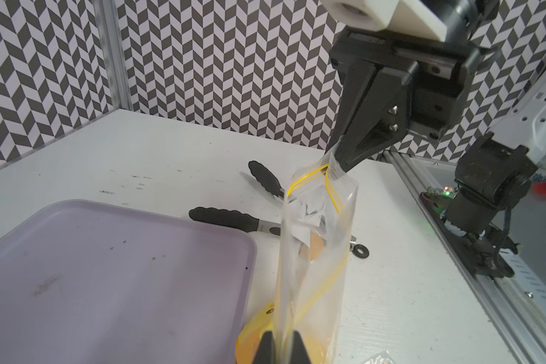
Q1. In image terms, is the lilac tray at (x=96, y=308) left of the end effector? Return JSON.
A1. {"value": true}

Q2. If the hand keeps moving straight where it points, how far until the fingertips are level with the lilac tray (m)? Return JSON.
A2. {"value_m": 0.105}

